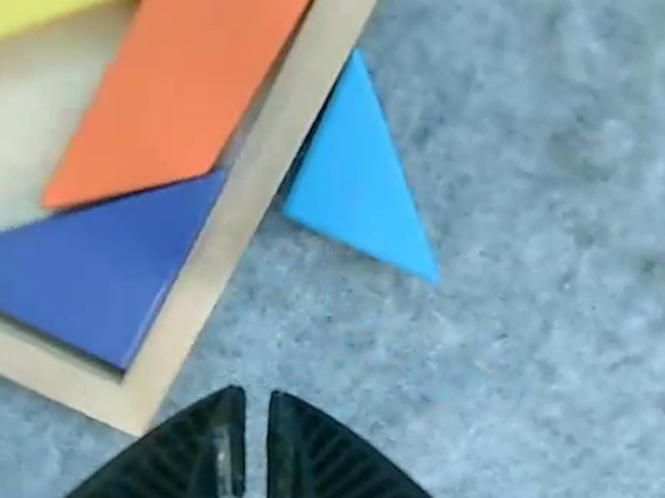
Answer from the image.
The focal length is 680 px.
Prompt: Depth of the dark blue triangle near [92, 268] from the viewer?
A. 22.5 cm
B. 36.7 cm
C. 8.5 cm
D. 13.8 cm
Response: D.

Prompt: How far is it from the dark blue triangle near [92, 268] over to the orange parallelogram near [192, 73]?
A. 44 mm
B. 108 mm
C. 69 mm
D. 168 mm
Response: A.

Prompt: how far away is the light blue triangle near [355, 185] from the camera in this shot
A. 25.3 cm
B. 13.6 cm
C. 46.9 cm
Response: B.

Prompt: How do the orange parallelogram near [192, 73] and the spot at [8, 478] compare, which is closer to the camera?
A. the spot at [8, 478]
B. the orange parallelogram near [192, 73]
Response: B.

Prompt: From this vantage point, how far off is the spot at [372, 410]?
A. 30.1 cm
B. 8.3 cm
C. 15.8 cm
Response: C.

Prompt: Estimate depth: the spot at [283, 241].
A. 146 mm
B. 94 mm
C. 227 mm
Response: A.

